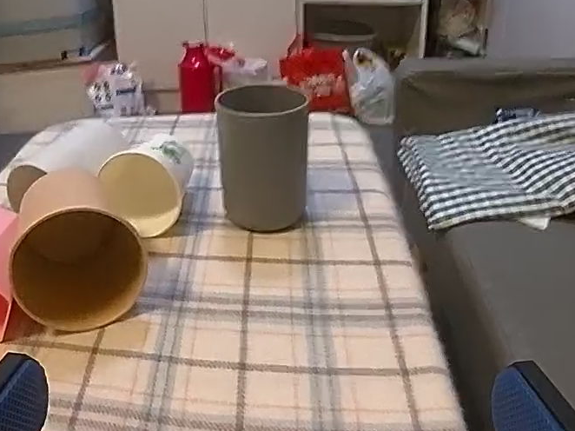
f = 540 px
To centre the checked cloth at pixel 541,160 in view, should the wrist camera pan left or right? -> right
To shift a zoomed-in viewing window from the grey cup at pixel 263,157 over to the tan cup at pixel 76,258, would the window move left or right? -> left
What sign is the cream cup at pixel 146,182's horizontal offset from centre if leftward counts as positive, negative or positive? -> positive
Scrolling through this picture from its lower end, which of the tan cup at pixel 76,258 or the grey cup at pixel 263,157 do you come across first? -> the tan cup
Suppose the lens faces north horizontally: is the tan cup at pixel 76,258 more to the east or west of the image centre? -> west
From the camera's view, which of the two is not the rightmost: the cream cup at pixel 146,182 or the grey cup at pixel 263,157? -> the cream cup
